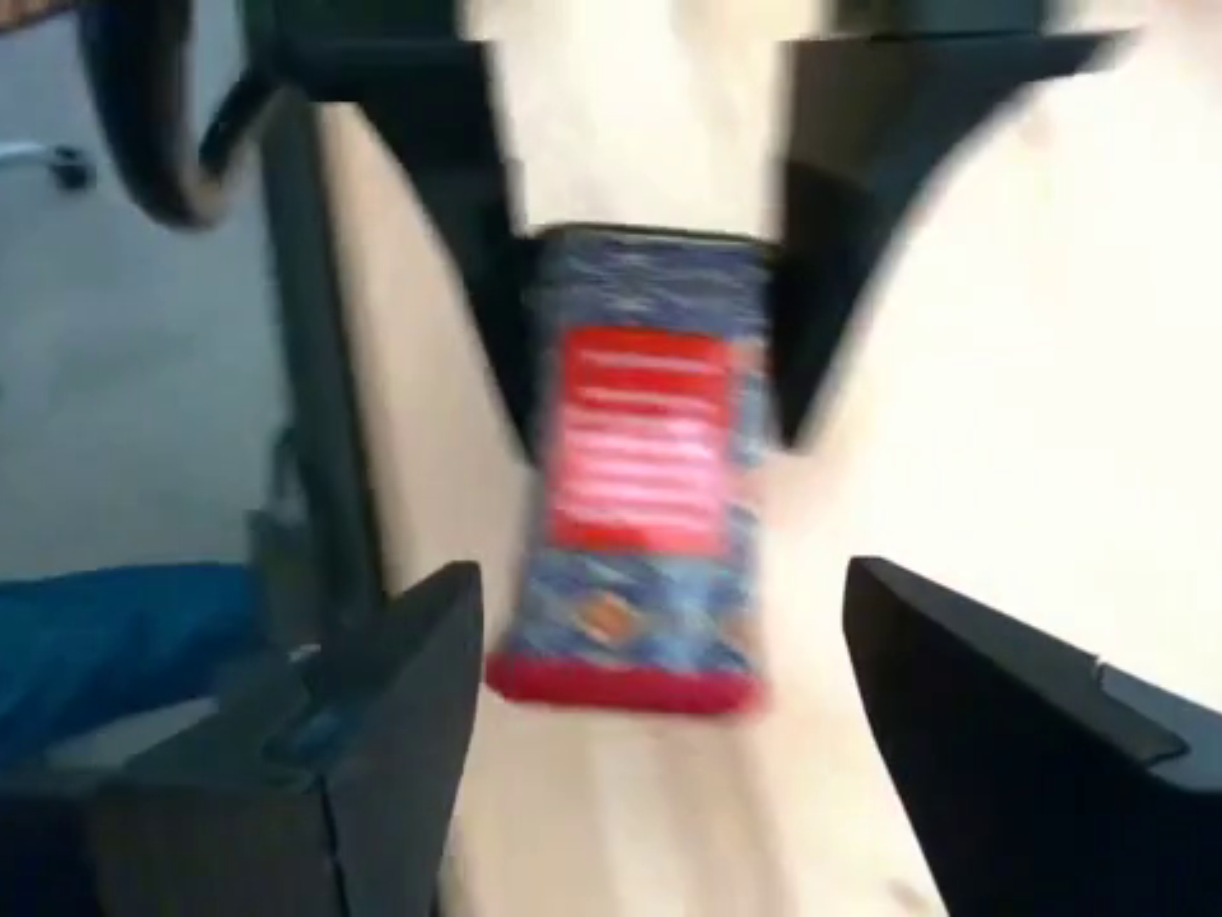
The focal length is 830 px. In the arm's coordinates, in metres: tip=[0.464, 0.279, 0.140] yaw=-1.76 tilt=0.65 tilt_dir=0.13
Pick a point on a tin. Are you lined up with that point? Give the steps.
Tin: pixel (637, 485)
Where the gripper would land if it went straight down: (677, 612)
Offset right in the picture ~ -0.006 m
Offset up in the picture ~ 0.020 m
Picture right, in the arm's axes = (cos(yaw), sin(yaw)) = (cos(-1.76), sin(-1.76)) = (-0.188, -0.982)
Picture up, in the arm's axes = (-sin(yaw), cos(yaw)) = (0.982, -0.188)
Move = offset right * picture right + offset up * picture up = -0.006 * (-0.188, -0.982) + 0.020 * (0.982, -0.188) = (0.021, 0.002) m
Goal = tip + move = (0.464, 0.279) + (0.021, 0.002) = (0.485, 0.281) m
Distance to move = sqrt(0.021**2 + 0.002**2) = 0.021 m
Lined up (within 0.02 m)? 0.021 >= 0.02, so no
